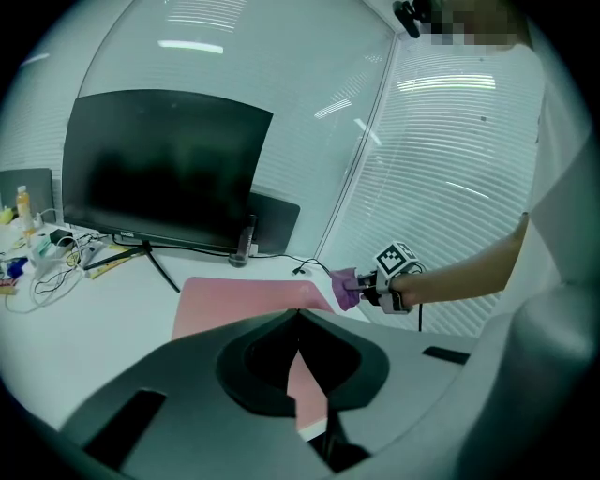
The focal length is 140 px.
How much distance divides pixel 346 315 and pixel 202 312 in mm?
435

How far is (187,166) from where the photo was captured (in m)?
0.243

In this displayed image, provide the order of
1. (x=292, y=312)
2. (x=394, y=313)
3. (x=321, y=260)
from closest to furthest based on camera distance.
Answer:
(x=292, y=312) < (x=394, y=313) < (x=321, y=260)

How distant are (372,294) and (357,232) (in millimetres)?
355

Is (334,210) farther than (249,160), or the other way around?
(334,210)

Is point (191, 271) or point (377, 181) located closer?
point (191, 271)

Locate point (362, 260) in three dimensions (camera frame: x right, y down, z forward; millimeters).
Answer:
(283, 85, 590)

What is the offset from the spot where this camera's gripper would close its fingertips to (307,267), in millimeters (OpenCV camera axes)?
(33, 73, 549)

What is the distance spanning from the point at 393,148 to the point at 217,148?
0.670 metres

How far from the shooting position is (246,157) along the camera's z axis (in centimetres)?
28.5

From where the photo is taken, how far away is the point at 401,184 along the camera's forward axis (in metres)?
0.461

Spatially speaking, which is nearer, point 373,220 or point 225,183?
point 225,183

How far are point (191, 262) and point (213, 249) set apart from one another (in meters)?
0.155

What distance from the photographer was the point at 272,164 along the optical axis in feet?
1.647

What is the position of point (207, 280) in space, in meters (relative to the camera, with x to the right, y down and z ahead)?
(-0.269, 0.118, 0.371)

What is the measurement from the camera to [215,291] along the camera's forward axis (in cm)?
35.1

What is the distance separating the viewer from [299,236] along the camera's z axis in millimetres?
706

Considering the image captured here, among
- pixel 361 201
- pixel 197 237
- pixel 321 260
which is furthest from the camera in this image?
pixel 321 260

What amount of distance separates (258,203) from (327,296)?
428 millimetres

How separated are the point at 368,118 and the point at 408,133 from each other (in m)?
0.234

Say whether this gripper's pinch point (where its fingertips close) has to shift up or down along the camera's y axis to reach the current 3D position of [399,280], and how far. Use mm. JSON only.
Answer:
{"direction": "down", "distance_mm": 35}

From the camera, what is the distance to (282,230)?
1.920 ft

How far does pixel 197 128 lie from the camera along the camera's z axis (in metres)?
0.217

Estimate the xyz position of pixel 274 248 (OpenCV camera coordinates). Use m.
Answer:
(-0.106, 0.035, 0.616)

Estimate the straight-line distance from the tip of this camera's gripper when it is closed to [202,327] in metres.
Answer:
0.287

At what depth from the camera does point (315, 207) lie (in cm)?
66.7

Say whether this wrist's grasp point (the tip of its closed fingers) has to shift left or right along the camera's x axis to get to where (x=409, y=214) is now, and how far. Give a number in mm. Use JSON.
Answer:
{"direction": "right", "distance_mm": 396}
